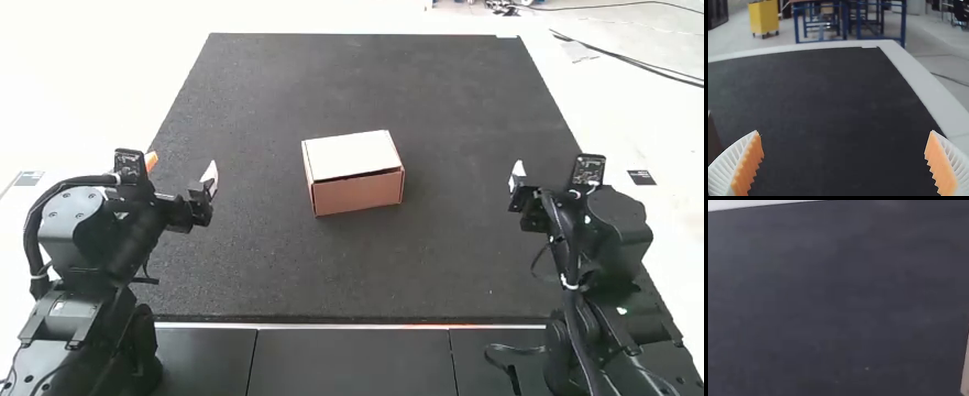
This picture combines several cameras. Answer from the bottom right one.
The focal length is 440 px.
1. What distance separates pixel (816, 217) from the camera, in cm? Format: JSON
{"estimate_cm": 85.4}
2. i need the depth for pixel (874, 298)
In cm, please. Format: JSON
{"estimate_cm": 56.1}
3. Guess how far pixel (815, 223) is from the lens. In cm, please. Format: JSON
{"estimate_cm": 82.3}
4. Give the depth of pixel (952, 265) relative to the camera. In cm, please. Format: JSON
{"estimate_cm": 64.4}
